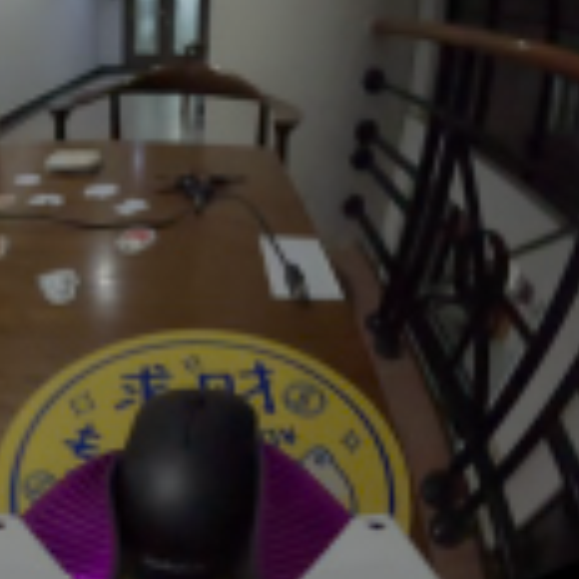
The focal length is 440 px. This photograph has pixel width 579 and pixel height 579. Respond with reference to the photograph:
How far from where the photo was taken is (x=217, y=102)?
1.385 metres

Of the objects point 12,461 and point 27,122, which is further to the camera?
point 27,122

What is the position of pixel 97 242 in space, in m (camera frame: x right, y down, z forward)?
(-0.140, -0.036, 0.300)

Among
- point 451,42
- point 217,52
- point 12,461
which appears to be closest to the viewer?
point 12,461

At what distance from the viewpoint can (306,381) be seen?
0.718ft

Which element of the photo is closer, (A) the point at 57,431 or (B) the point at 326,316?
(A) the point at 57,431

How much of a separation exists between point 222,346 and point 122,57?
6089 mm

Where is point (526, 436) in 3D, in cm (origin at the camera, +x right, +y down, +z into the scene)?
(34.5, 19.6, 51.6)

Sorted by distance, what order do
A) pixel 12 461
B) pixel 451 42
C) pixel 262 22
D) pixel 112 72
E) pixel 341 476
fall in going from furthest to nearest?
1. pixel 112 72
2. pixel 262 22
3. pixel 451 42
4. pixel 341 476
5. pixel 12 461

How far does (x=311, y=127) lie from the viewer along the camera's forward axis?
1.214 m

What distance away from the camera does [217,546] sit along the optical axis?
10.7cm

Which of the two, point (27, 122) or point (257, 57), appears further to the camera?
point (27, 122)

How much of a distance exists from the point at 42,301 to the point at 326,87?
3.641ft

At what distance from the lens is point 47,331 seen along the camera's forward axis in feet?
0.702

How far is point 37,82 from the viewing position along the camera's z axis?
10.535 ft

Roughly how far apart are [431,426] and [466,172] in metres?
0.515

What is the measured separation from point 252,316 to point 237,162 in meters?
0.287

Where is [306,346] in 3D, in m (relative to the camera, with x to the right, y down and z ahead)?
(0.011, 0.032, 0.245)

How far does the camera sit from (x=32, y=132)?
8.779 feet

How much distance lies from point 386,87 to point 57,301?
3.736 ft

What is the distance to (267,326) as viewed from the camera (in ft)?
0.831

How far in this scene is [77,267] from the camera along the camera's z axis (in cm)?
27.0

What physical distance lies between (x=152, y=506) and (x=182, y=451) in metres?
0.018
